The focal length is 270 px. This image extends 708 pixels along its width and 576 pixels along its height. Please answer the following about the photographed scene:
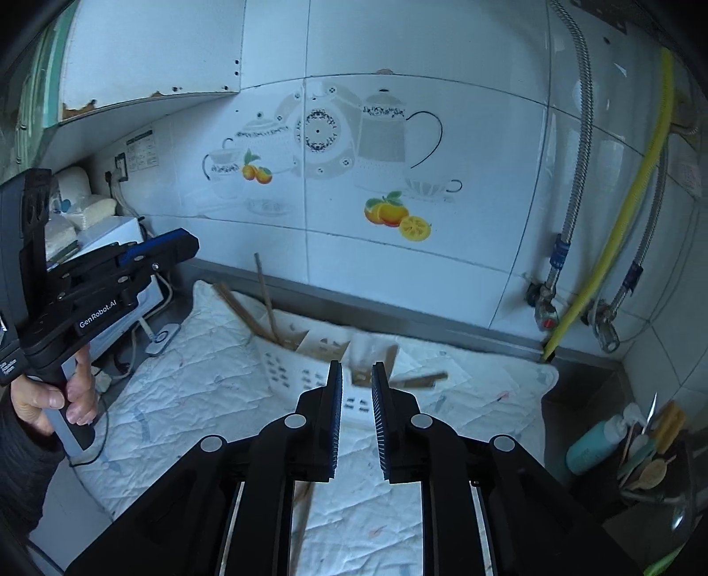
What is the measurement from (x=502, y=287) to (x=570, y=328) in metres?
0.157

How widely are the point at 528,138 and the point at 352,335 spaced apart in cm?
36.0

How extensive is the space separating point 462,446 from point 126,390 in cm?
59.7

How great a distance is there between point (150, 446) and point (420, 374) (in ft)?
1.646

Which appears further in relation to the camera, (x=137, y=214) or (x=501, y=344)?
(x=137, y=214)

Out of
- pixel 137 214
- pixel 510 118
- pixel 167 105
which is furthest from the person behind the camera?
pixel 137 214

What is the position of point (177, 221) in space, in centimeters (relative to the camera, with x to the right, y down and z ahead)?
(-42.5, -19.3, 54.3)

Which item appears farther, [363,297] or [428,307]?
[363,297]

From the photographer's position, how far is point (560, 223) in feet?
0.937

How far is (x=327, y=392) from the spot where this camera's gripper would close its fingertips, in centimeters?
3.4

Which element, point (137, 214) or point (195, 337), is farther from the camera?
point (137, 214)

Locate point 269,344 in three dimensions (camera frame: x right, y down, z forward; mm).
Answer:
(-111, 58, 348)

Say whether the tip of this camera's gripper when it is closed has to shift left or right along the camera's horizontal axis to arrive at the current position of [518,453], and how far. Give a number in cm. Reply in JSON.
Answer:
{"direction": "right", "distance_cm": 4.6}

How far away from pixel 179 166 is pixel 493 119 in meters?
0.587

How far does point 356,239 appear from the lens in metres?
0.420

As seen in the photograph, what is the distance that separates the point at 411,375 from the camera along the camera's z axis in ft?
1.566

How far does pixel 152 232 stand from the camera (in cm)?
60.1

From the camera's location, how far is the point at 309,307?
50.6 centimetres

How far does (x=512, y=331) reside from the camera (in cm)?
40.8

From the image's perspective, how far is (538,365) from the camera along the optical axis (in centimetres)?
37.8

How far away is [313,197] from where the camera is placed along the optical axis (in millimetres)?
402

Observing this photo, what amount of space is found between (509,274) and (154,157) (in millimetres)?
774

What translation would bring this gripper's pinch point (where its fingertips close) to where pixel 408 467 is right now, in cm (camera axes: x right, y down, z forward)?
(1.4, 1.0, -6.4)

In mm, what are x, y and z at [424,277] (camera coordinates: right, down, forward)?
(112, -37, 417)

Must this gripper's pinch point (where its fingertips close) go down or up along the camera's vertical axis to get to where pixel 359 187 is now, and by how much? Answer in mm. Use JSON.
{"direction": "up", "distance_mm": 200}

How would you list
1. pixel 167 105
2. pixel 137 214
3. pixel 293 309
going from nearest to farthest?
pixel 167 105
pixel 293 309
pixel 137 214

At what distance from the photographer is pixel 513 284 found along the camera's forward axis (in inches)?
14.35
